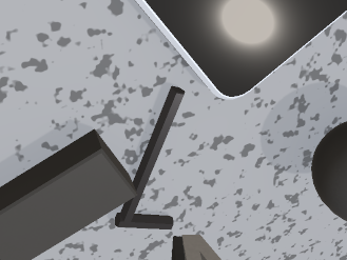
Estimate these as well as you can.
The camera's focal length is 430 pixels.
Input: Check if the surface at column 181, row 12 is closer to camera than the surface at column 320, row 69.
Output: Yep
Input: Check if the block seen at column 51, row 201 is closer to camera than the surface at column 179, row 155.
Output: Yep
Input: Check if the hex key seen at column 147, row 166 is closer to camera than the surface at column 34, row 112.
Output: Nope
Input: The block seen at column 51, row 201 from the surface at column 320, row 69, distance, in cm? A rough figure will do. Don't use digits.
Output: Eleven centimetres
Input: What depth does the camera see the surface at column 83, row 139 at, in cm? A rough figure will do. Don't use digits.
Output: Fourteen centimetres
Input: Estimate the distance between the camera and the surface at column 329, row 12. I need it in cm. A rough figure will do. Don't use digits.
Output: Fourteen centimetres
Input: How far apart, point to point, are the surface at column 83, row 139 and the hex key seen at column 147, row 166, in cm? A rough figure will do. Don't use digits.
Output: Three centimetres
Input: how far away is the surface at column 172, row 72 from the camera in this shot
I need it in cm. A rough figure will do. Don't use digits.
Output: Fifteen centimetres
